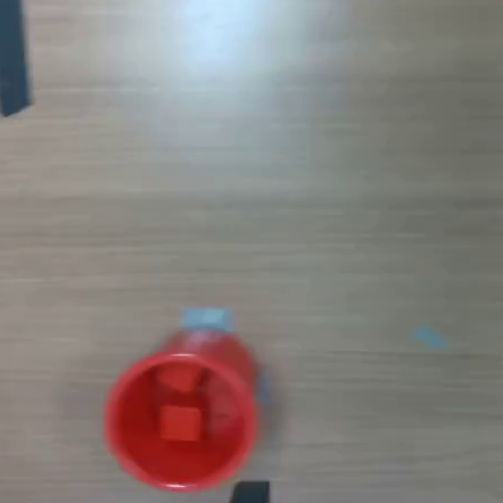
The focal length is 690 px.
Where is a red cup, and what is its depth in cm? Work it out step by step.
Pixel: (181, 420)
Edge pixels: (182, 331), (182, 489)
Span in the image = 489 - 331 = 158 px
Real span ~ 10.5 cm
Distance from the camera = focal length * real span / span in the image = 690 * 10.5 / 158 = 45.9 cm
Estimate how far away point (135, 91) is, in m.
0.459
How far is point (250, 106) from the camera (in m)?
0.460
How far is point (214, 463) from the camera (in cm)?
46.0
